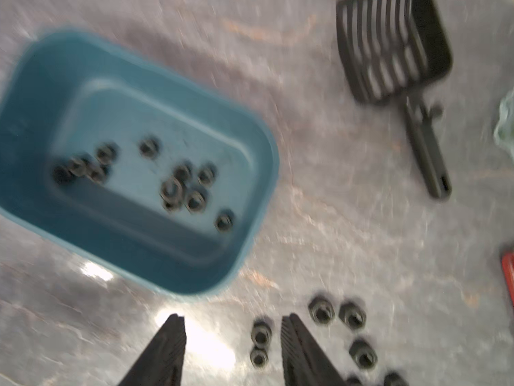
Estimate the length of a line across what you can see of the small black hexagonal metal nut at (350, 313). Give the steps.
Physical size ≈ 3.3 cm
Edges: (341, 305), (364, 326)
Size in pixels = √((364 - 341)² + (326 - 305)²) = 31 px
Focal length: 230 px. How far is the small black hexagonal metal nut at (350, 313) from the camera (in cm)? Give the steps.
Distance from the camera = focal length × physical size / size in pixels = 230 × 3.3 / 31 = 24.5 cm
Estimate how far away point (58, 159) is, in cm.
25.4
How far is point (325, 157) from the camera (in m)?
0.259
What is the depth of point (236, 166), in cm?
25.6
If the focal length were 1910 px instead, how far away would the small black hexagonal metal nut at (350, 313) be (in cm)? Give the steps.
Distance from the camera = focal length × physical size / size in pixels = 1910 × 3.3 / 31 = 203.3 cm
